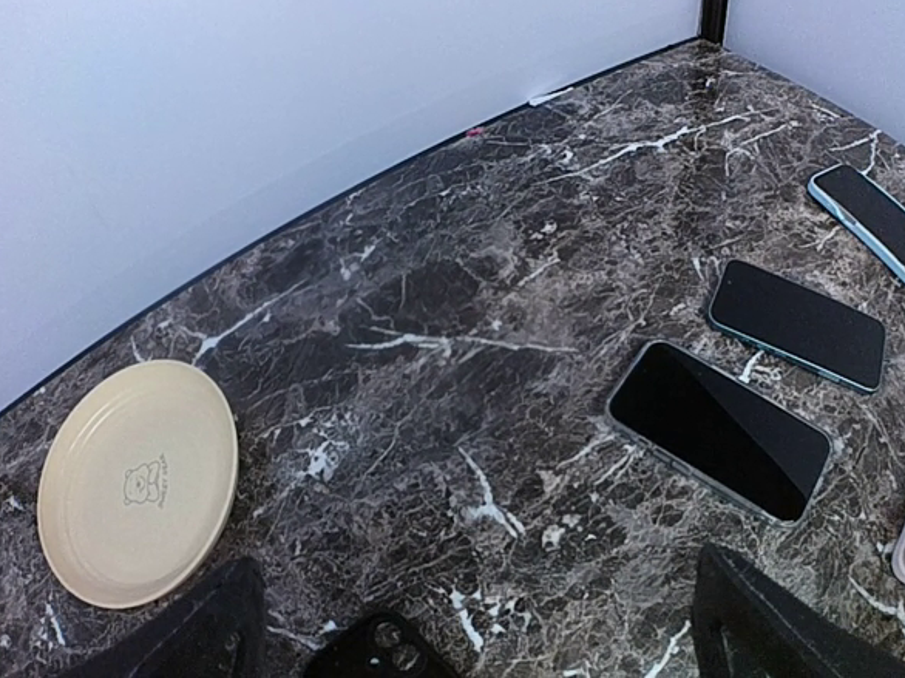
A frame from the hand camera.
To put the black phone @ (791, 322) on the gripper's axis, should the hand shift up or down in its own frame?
down
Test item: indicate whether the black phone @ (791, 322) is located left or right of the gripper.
right
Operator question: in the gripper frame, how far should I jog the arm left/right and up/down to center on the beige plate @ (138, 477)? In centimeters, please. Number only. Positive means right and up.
-25.6, -16.8
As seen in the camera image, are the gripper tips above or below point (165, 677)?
above
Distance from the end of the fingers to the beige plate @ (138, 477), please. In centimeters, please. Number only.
36.2
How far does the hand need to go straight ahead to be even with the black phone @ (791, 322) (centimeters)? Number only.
24.8
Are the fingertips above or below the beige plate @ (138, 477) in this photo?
below
